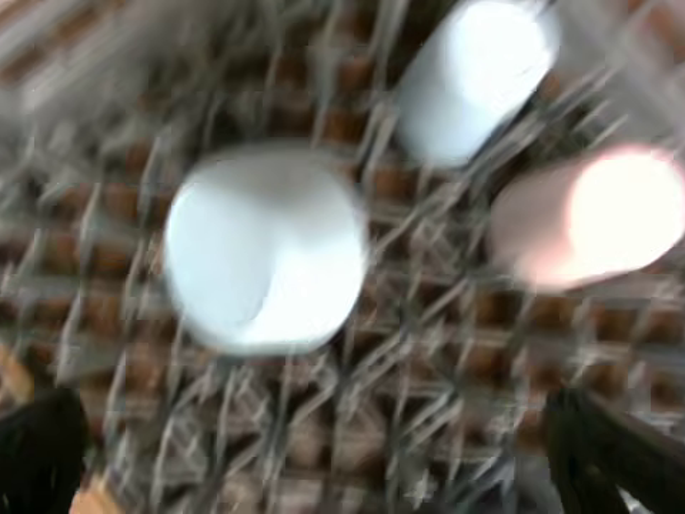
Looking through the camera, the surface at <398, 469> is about 30.8 centimetres away.
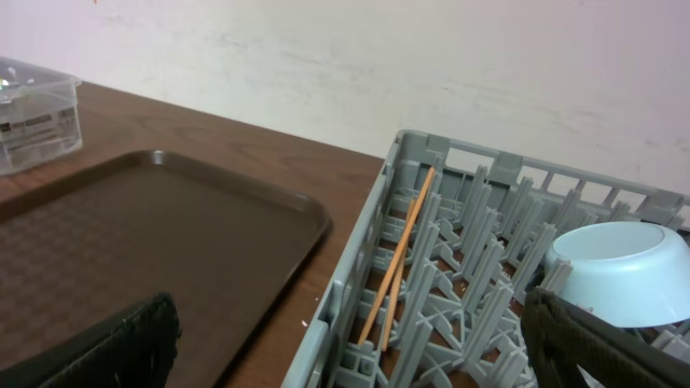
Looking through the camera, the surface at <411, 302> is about 27.1 centimetres away.
